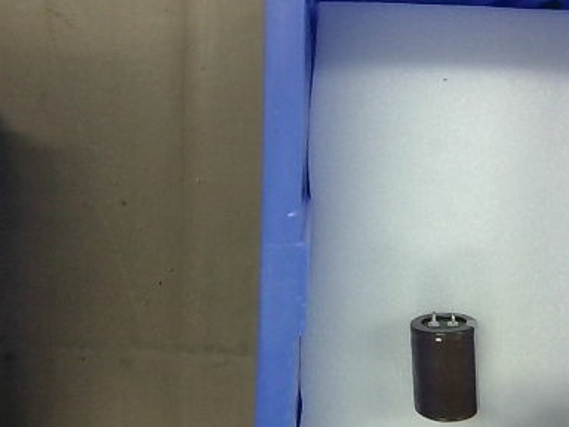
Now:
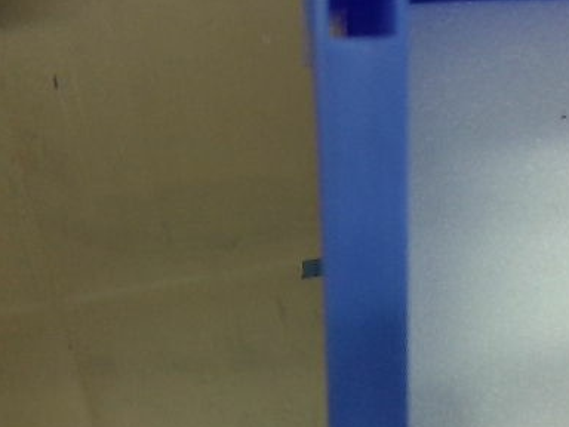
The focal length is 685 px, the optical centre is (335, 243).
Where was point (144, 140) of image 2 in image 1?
out of view
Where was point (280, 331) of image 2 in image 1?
out of view
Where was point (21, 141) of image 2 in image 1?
out of view
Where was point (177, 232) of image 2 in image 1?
out of view
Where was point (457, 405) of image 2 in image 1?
out of view
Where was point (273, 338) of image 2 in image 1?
out of view
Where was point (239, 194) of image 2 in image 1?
out of view
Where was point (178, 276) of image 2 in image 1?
out of view
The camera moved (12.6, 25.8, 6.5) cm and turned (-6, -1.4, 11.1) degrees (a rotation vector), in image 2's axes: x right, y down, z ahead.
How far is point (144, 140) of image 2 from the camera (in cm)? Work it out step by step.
In image 1: out of view, so can't triangulate
Depth ≈ 34.3 cm
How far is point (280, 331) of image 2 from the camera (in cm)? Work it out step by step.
In image 1: out of view, so can't triangulate
Depth ≈ 37.4 cm
